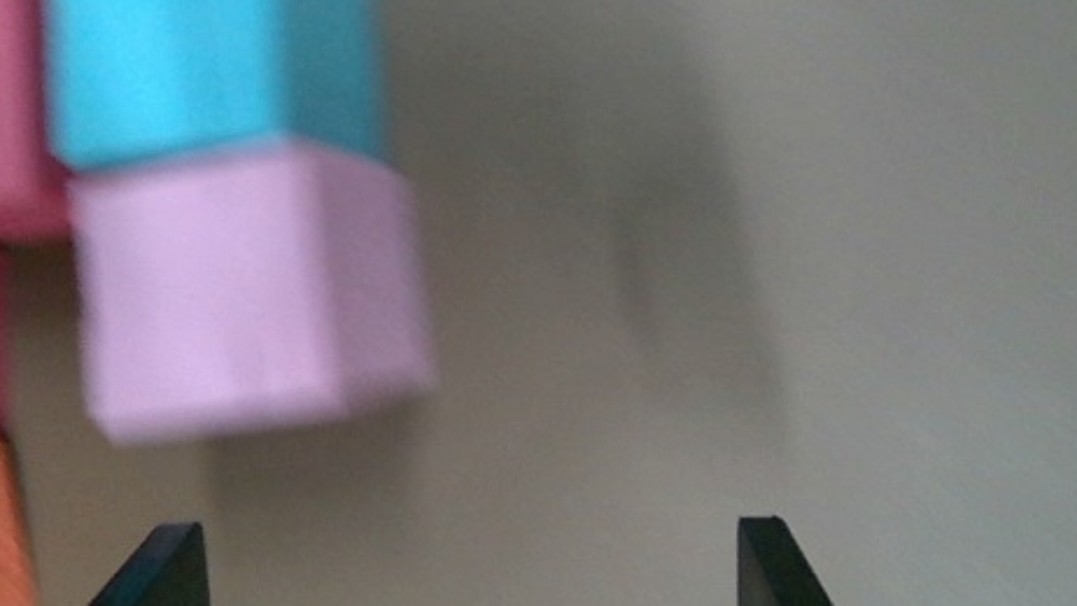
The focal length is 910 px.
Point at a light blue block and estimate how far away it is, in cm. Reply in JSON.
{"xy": [210, 26], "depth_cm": 21.5}
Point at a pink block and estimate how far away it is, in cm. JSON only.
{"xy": [252, 280], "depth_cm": 20.6}
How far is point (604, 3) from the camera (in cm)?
25.3
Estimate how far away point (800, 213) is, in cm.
23.6
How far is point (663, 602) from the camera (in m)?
0.235
